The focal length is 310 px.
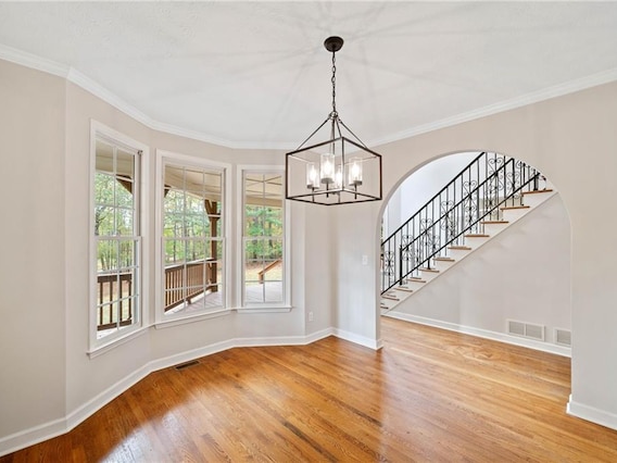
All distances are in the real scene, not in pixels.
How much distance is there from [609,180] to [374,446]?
275 centimetres

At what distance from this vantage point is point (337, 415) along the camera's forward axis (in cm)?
260

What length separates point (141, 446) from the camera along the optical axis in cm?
224

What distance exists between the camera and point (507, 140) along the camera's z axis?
3.04 metres

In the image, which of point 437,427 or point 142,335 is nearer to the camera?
point 437,427

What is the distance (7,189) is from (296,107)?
2407 mm

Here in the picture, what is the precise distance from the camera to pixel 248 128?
12.2 feet

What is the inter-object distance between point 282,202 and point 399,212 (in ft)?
15.2

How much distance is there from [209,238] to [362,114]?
2.37 meters

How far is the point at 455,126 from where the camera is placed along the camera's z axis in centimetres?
340

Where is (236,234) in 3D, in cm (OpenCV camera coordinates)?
(-96, 4, 415)

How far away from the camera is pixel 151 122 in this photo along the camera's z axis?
344 cm

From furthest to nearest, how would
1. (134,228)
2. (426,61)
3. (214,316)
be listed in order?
(214,316) → (134,228) → (426,61)

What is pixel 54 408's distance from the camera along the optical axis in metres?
2.37

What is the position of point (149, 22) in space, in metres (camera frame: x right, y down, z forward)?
(-0.96, -1.26, 1.88)

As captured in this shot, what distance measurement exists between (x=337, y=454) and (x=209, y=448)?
91cm

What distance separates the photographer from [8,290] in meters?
2.18

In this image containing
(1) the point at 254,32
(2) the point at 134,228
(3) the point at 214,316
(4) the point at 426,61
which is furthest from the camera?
(3) the point at 214,316

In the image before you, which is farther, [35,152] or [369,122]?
[369,122]

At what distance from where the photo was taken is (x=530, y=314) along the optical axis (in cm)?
424

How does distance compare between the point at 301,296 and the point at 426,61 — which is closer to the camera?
the point at 426,61

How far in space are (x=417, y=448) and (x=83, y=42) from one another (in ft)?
11.9

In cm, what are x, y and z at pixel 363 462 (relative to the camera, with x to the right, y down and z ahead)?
(36, 153, 206)
